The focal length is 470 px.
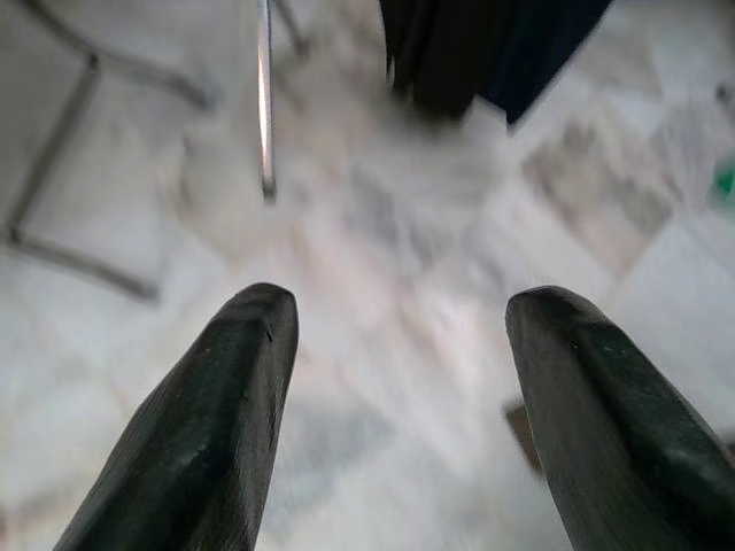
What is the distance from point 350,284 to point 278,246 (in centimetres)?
15.1

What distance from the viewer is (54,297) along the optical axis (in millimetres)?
795

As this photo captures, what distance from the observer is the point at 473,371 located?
0.794 m

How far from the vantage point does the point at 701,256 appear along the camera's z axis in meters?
0.925

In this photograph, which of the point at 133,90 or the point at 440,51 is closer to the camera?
the point at 440,51

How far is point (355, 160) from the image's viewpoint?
3.128 feet

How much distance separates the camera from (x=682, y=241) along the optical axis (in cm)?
93.5

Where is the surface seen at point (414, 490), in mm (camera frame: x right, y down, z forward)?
(64, 326, 702)

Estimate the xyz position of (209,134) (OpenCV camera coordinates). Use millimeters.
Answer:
(-331, -287, 946)

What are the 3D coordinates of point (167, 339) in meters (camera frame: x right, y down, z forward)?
(-0.341, 0.106, 0.773)

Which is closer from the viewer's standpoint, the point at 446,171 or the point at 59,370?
the point at 59,370

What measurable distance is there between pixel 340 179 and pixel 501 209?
0.327 m

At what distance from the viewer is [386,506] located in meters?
0.688

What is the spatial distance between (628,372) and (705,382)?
95.9 centimetres

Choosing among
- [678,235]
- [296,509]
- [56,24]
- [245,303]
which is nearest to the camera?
[245,303]

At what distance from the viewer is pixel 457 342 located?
81.3cm

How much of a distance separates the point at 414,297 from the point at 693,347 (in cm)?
52.0

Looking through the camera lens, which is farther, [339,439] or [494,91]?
[494,91]

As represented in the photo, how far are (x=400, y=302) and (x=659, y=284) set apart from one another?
507mm

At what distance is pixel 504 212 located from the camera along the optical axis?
928 millimetres

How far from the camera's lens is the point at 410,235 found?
0.889m

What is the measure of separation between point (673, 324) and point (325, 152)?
0.747m

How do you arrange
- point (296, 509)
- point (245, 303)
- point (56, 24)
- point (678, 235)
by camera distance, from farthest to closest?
1. point (678, 235)
2. point (56, 24)
3. point (296, 509)
4. point (245, 303)
